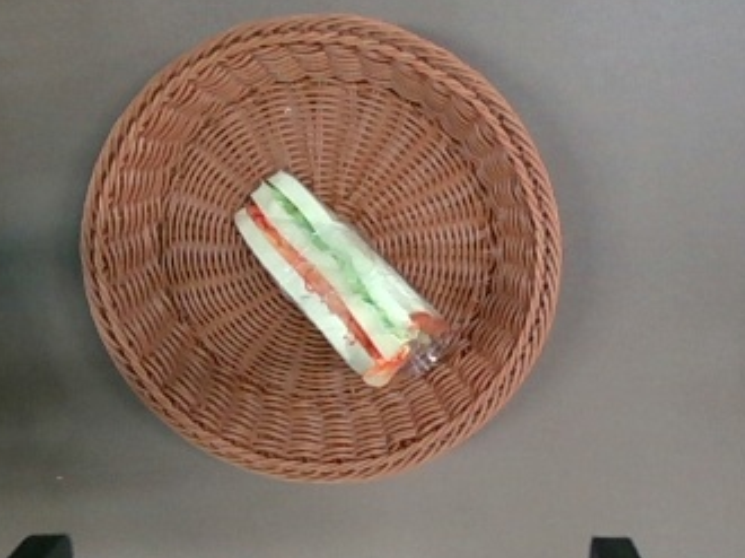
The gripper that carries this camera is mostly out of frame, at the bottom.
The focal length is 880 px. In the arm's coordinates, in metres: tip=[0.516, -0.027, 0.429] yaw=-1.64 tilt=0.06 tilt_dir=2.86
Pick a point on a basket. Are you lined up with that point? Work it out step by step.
Basket: at (409, 145)
Spot straight below the gripper: (388, 208)
Offset right in the image ≈ 0.014 m
Offset up in the image ≈ 0.040 m
Image right, in the arm's axes = (cos(yaw), sin(yaw)) = (cos(-1.64), sin(-1.64)) = (-0.069, -0.998)
Image up, in the arm's axes = (-sin(yaw), cos(yaw)) = (0.998, -0.069)
Move = offset right × image right + offset up × image up = 0.014 × (-0.069, -0.998) + 0.040 × (0.998, -0.069) = (0.039, -0.017) m
New position = tip + move = (0.516, -0.027) + (0.039, -0.017) = (0.555, -0.044) m
Distance to move = √(0.039² + (-0.017)²) = 0.043 m
Lined up (within 0.02 m)? 0.043 ≥ 0.02, so no
